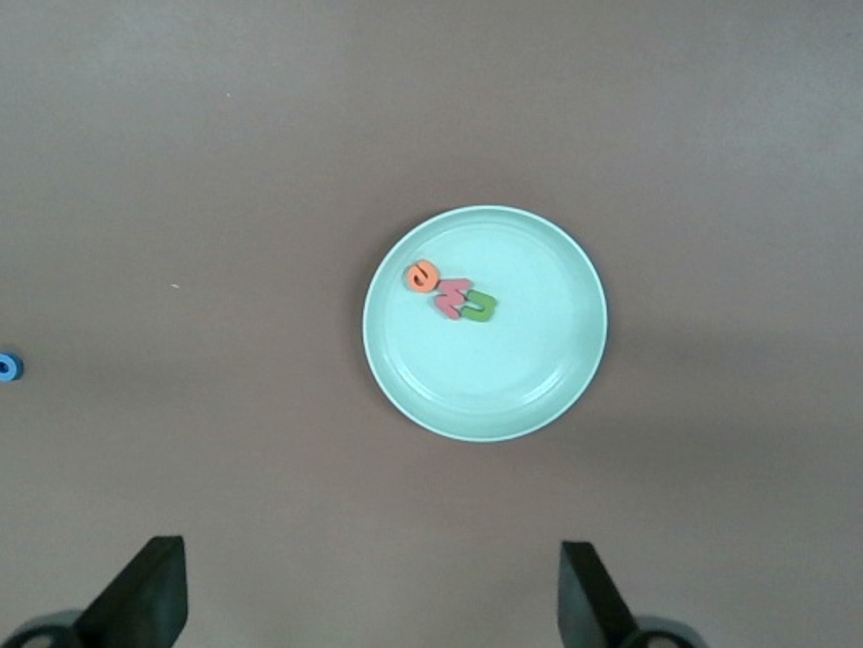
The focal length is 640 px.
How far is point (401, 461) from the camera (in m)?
0.576
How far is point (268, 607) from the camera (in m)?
0.617
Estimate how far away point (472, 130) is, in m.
0.503
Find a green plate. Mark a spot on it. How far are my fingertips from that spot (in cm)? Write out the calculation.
Where the fingertips would meet: at (378, 555), depth ≈ 16.4 cm
Green plate: at (541, 379), depth ≈ 54.5 cm
Forward = object depth - fingertip depth = 54.5 - 16.4 = 38.1 cm
Right of the fingertips ≈ 11.5 cm
Down from the fingertips ≈ -1.2 cm
Distance = √(forward² + right² + down²) = √(38.1² + 11.5² + (-1.2)²) = 39.8 cm
